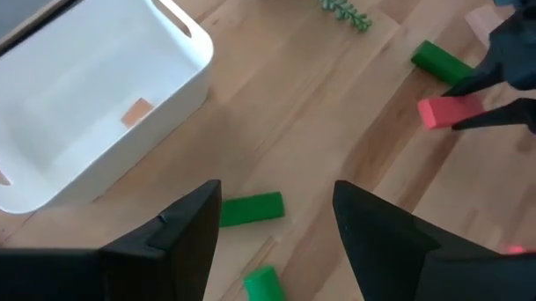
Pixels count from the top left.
Operator: If the image is read out row by row starting from the top, is the red block at [443, 111] reached after the green bar at [431, 58]? Answer in JSON.
Robot: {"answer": "yes"}
Operator: Which edge of the photo, left or right, is the red block at [443, 111] farther from? Answer in JSON.
Robot: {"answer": "left"}
Operator: Looking from the bottom of the picture upward, is the green bar at [431, 58] seen earlier than the red block at [443, 111]? Answer in JSON.
Robot: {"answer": "no"}
Operator: If this image were rotated 180 degrees, which side of the gripper would the red block at [443, 111] be on, right or left? Answer in JSON.
Robot: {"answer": "left"}
